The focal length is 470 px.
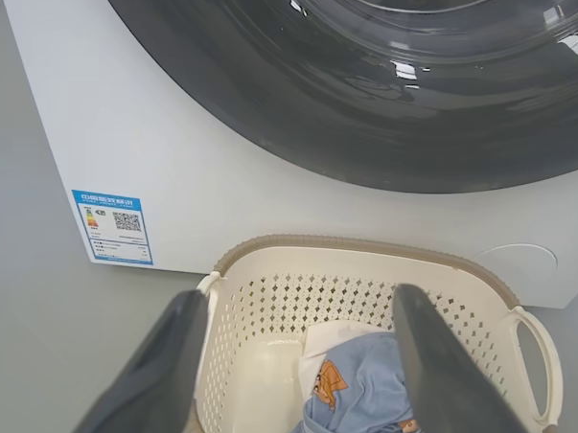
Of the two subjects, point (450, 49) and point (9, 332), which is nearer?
point (450, 49)

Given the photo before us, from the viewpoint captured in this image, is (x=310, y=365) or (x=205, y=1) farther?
(x=310, y=365)

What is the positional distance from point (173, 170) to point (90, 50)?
0.121 metres

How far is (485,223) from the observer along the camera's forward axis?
1.531ft

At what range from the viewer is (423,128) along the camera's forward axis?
34.7 cm

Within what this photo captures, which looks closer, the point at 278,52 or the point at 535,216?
the point at 278,52

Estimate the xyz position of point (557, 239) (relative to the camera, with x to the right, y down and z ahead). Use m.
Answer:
(0.278, 0.024, 0.479)

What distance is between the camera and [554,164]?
0.349 meters

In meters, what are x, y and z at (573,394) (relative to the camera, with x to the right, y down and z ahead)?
(0.315, 0.198, 0.508)

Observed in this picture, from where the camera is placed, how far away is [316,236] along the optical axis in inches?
17.83

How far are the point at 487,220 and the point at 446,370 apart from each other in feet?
1.374

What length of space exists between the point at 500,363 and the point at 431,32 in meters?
0.294

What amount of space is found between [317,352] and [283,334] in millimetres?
47

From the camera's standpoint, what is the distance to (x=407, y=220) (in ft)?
1.538

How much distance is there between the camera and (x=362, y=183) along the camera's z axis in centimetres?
38.6

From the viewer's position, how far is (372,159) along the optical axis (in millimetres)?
366

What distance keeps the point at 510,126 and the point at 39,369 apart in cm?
47.4

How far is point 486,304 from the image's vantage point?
0.443 meters

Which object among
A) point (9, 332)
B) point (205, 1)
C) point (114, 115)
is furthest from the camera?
point (9, 332)

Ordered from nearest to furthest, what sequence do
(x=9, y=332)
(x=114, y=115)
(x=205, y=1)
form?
1. (x=205, y=1)
2. (x=114, y=115)
3. (x=9, y=332)

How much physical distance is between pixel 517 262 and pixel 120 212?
420mm

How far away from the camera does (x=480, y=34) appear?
1.126ft

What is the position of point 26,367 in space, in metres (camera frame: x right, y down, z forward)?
(-0.255, 0.147, 0.468)
